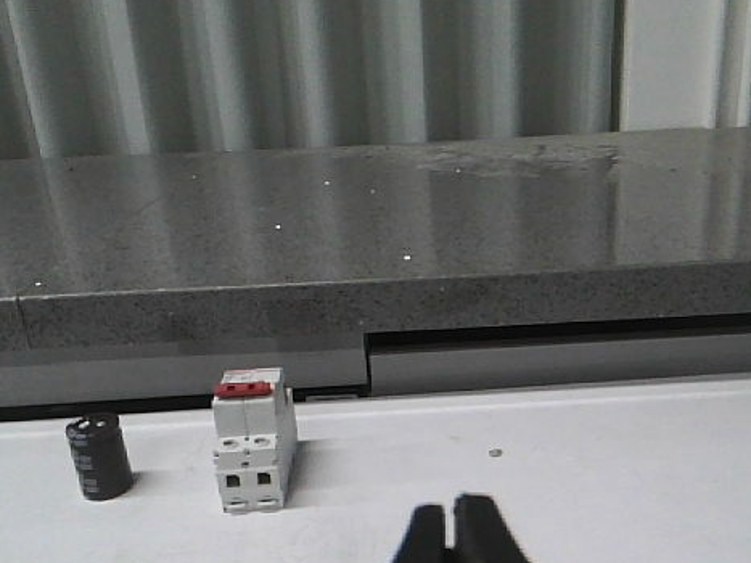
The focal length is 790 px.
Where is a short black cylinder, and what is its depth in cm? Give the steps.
Position in the image: (94, 435)
Edges: (89, 416), (111, 498)
Size in pixels = sqrt((111 - 89)^2 + (498 - 416)^2) = 85 px
Physical size: about 5.2 cm
Distance = focal length * physical size / size in pixels = 790 * 5.2 / 85 = 48.3 cm
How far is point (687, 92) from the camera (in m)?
1.064
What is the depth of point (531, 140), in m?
1.033
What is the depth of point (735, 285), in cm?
55.7
